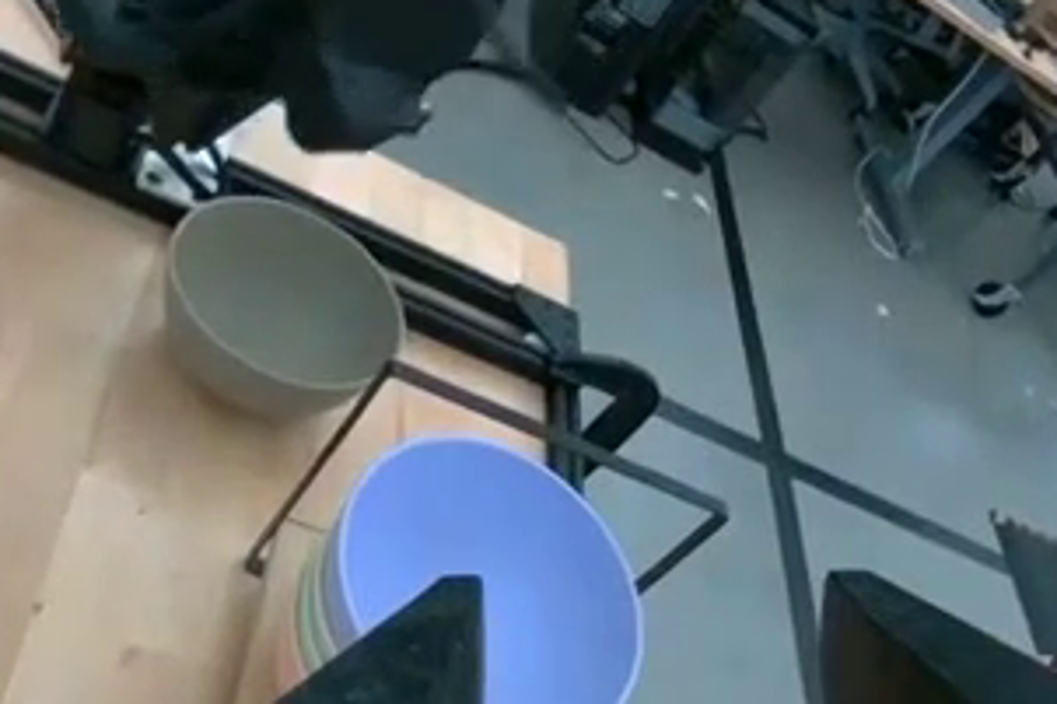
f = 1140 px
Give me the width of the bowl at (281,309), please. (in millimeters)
Around 144 millimeters
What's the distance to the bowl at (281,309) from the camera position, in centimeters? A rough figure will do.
Around 73 centimeters
